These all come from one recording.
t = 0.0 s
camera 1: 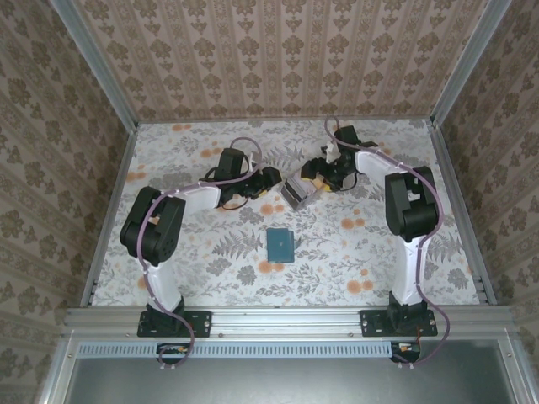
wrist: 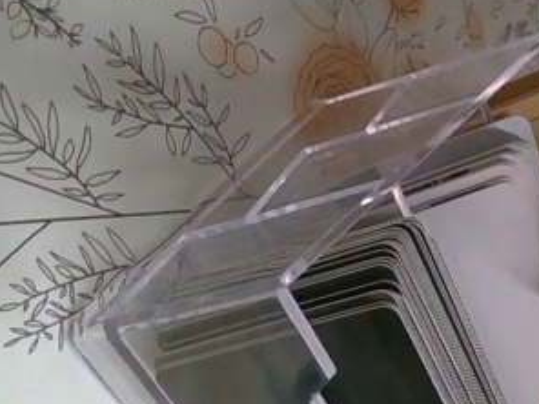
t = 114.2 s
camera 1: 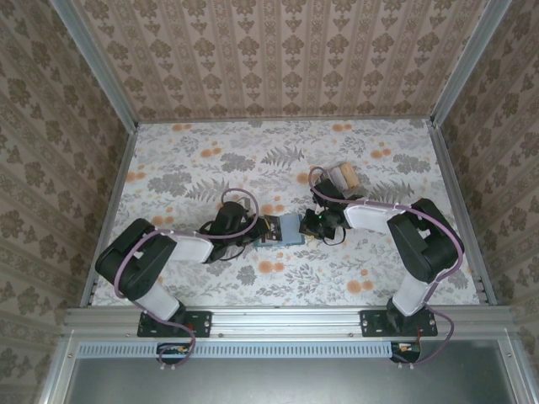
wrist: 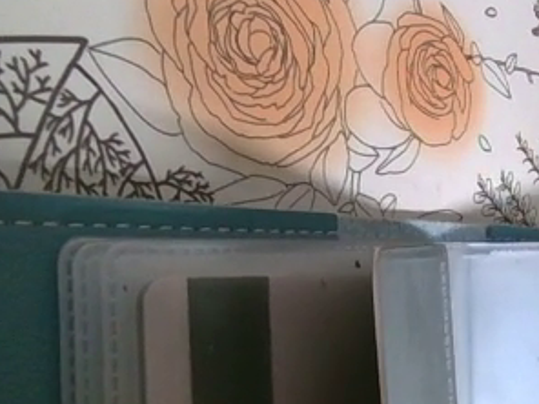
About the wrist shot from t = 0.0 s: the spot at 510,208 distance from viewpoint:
14.7 centimeters
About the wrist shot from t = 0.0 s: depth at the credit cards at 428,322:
13.5 centimeters
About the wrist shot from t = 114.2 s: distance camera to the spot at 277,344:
9.3 centimeters
